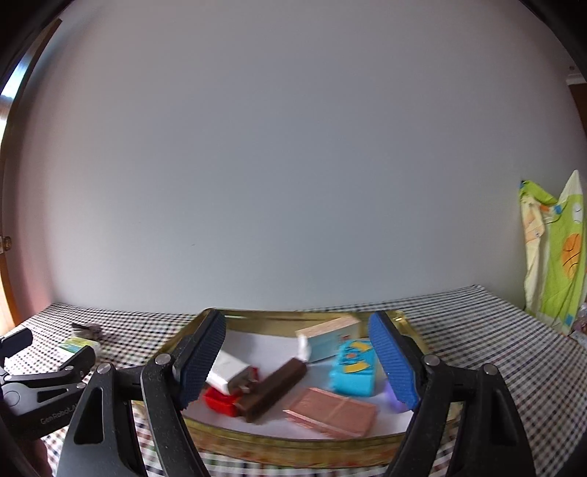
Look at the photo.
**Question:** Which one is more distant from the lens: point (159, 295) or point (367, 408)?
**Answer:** point (159, 295)

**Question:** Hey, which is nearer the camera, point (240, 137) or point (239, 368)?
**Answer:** point (239, 368)

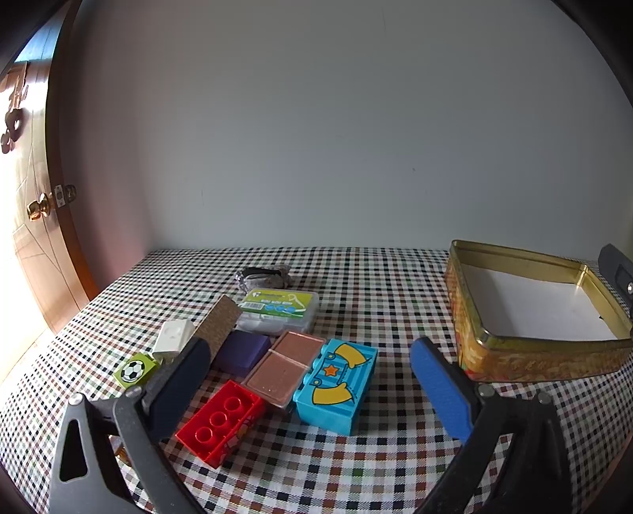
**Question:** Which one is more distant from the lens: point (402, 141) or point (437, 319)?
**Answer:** point (402, 141)

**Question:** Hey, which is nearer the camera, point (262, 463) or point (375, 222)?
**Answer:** point (262, 463)

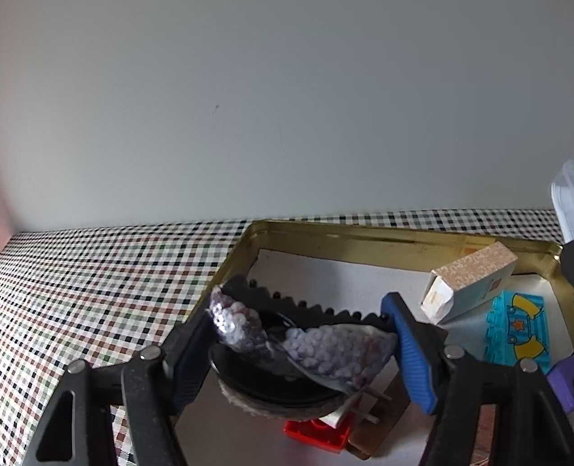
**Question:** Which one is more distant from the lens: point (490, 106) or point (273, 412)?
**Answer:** point (490, 106)

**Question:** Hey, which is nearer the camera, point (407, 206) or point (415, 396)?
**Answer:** point (415, 396)

